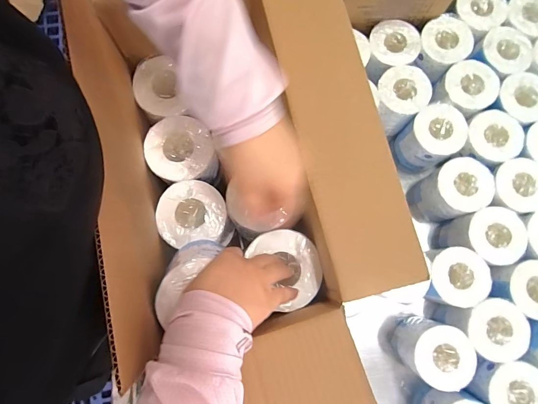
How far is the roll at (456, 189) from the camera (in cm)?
63.3
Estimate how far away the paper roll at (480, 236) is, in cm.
62.0
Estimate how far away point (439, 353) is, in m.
0.525
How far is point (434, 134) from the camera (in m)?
0.610
